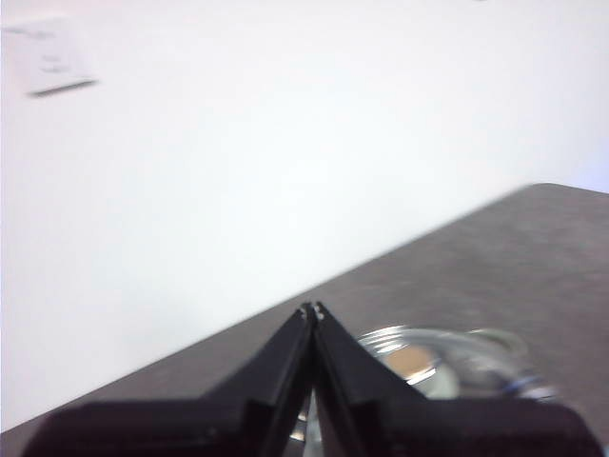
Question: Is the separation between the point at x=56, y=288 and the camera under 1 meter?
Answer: Yes.

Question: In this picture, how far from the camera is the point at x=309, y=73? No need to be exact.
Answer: 0.77 meters.

